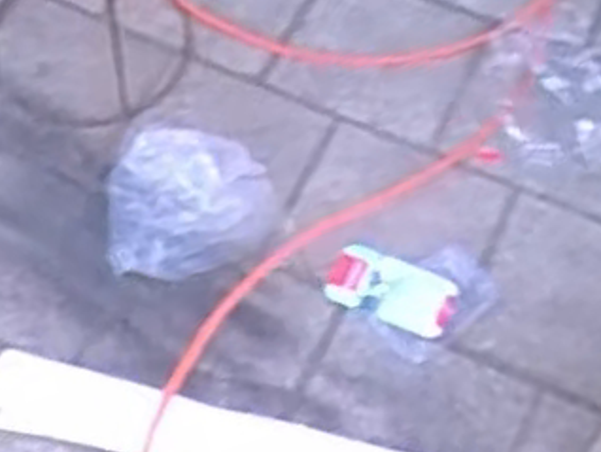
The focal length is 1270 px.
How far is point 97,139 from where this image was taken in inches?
65.75

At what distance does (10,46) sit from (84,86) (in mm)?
129

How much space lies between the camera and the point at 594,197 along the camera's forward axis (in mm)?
1646

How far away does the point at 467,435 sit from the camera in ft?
4.879

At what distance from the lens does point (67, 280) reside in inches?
61.56

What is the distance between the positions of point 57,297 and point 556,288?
610 millimetres

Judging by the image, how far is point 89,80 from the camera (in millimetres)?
1702

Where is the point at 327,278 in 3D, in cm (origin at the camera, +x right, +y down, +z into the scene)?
(3.2, 6.4, 157.0)

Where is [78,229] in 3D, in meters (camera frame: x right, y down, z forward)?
(-0.278, 0.005, 1.581)

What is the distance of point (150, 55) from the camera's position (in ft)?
5.650

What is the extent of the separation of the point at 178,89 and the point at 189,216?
234 millimetres

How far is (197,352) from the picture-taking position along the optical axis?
1.475m

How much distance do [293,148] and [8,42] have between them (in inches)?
16.93

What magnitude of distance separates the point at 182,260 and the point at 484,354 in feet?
1.234

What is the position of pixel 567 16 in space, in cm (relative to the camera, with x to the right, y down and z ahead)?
(36.7, -29.0, 179.3)

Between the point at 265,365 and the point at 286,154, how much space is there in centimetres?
29.6

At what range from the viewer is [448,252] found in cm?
160.7

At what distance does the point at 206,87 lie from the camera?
5.613 feet
